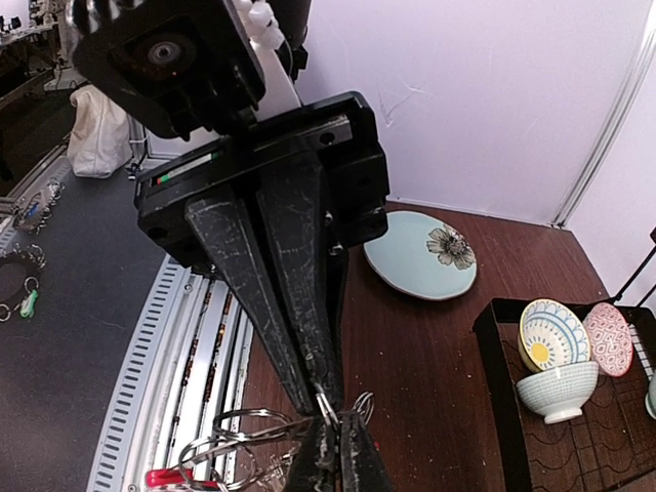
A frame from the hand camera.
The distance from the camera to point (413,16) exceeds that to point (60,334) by 15.1 centimetres.
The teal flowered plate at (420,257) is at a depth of 55.9 centimetres.
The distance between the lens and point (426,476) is 31.5 centimetres.
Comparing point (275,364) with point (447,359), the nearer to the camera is point (275,364).
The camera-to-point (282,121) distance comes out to 12.3 centimetres.
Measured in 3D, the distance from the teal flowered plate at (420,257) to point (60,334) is 55.5 centimetres.
